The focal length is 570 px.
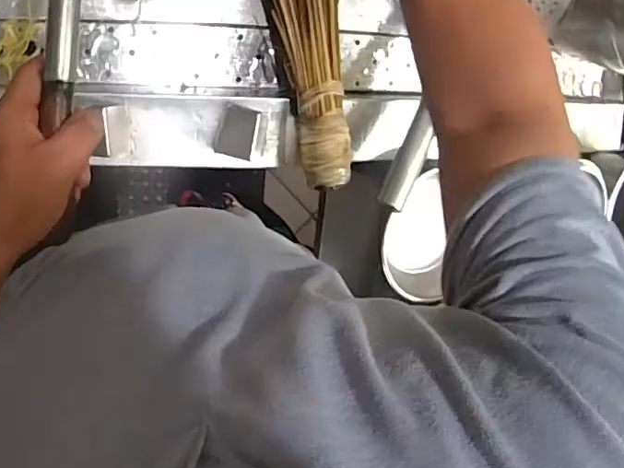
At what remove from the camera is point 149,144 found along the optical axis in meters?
0.587

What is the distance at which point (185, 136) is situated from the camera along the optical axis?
23.45 inches

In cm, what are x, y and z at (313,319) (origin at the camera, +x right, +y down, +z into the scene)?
(0.2, 4.4, 29.2)

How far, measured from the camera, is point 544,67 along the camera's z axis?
34.3 cm

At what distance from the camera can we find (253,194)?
1423 mm

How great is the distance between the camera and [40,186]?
30.3 centimetres

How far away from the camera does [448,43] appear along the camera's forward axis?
35.4 centimetres

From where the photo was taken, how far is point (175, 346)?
11.22 inches

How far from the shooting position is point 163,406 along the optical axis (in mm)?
243

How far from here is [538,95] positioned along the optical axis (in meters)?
0.342
